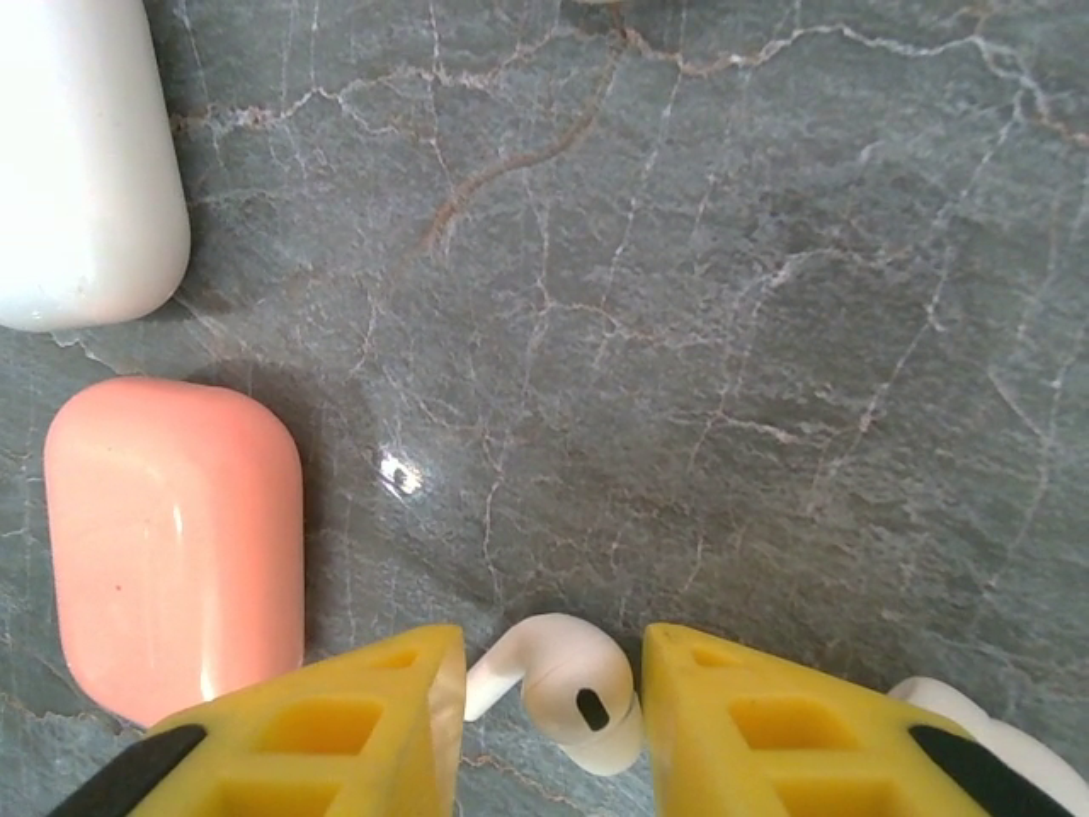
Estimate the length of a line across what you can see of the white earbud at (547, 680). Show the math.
Real size ≈ 2.4 cm
Edges: (485, 654), (641, 719)
Size in pixels = √((641 - 485)² + (719 - 654)²) = 169 px
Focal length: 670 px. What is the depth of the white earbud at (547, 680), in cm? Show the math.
Distance = focal length × real size / size in pixels = 670 × 2.4 / 169 = 9.5 cm
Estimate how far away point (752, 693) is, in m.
0.070
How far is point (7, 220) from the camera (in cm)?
9.7
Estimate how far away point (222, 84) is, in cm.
10.3
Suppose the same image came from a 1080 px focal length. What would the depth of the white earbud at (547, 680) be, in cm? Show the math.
Distance = focal length × real size / size in pixels = 1080 × 2.4 / 169 = 15.3 cm
